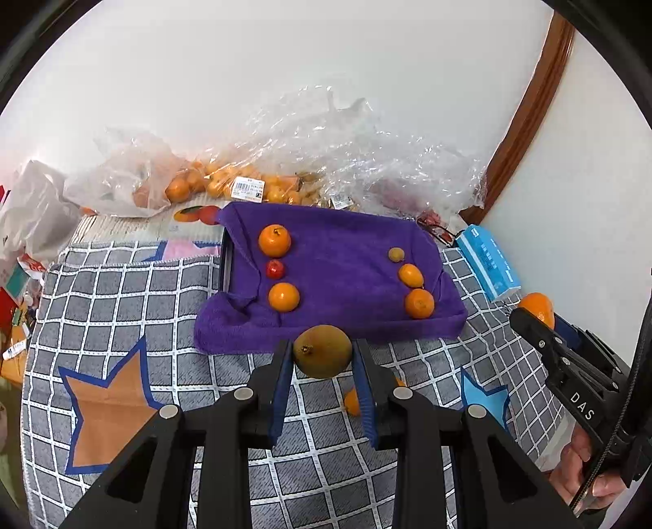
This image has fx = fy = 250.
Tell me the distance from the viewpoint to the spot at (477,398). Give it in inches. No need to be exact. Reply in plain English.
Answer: The distance from the camera to the spot at (477,398) is 11 inches.
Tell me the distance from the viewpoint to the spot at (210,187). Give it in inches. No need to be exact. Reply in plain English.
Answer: The camera is separated from the spot at (210,187) by 15 inches.
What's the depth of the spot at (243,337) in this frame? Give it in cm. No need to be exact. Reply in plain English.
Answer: In camera coordinates, the spot at (243,337) has a depth of 22 centimeters.
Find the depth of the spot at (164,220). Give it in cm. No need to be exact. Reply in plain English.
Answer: From where the picture was taken, the spot at (164,220) is about 32 centimeters away.
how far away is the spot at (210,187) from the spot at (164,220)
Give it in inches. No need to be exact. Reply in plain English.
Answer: The distance from the spot at (164,220) to the spot at (210,187) is 4 inches.
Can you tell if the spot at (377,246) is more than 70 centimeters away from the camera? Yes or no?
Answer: No
